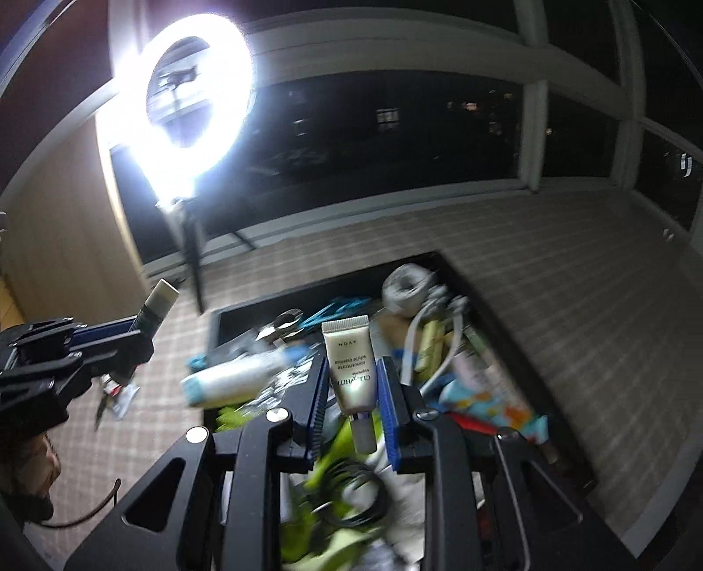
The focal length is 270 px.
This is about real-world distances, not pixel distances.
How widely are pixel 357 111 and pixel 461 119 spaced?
24.8 cm

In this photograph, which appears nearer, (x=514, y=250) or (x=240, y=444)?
(x=240, y=444)

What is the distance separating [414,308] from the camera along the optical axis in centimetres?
30.8

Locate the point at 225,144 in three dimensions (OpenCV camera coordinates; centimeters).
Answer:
(-18.7, -21.9, 32.2)

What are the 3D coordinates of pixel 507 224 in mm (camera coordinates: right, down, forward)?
(318, -140, 477)

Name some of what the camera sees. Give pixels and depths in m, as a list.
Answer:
- bin [487, 316]: 0.263 m
- cream tube [353, 365]: 0.122 m

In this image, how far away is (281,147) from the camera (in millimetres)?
483

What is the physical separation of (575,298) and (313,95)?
0.586 meters

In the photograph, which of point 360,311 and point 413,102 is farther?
point 413,102

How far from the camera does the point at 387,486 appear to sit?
158mm

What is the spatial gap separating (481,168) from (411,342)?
55.6 cm

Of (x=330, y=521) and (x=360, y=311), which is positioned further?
(x=360, y=311)

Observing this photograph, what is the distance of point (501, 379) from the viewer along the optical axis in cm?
23.0

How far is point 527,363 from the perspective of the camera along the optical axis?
0.693 ft

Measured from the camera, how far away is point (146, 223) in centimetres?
45.8

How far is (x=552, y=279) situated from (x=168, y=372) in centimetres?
60.5

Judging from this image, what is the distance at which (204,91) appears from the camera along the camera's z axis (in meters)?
0.288

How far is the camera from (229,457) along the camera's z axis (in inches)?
2.44
